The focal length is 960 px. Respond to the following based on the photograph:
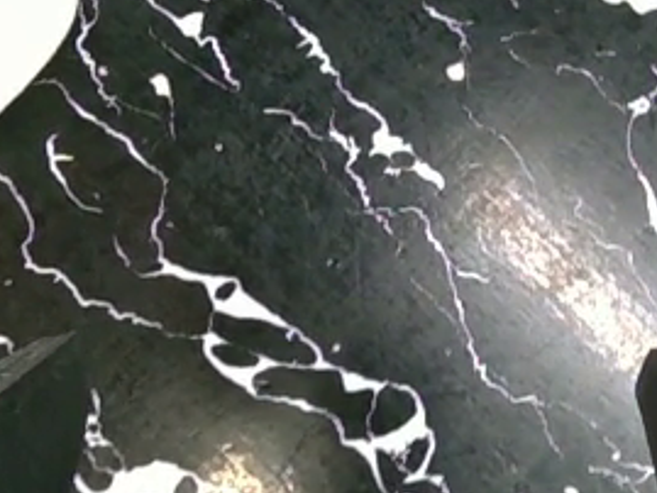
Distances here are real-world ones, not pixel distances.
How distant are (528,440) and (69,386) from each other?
0.175 metres

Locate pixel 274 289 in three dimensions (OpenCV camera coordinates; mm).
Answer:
(-16, 13, 291)

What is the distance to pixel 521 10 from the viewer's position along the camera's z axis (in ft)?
0.958

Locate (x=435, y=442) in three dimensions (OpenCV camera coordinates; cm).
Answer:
(3.3, 5.9, 28.7)

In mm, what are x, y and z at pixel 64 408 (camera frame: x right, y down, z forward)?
(-39, 24, 145)

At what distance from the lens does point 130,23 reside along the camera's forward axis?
0.970 ft

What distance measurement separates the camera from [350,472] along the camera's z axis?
0.287 meters

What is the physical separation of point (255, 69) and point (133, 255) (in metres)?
0.068

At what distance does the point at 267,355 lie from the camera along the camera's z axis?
0.290 m

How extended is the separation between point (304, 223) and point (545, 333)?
0.265ft

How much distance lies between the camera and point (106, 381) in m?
0.291

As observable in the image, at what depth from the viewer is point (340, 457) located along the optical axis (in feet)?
0.944

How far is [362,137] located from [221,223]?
5.0cm

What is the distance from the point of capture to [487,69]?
0.956 feet

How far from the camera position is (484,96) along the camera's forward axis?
29.1 cm

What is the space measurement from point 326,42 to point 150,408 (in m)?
0.124

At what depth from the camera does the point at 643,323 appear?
11.28 inches
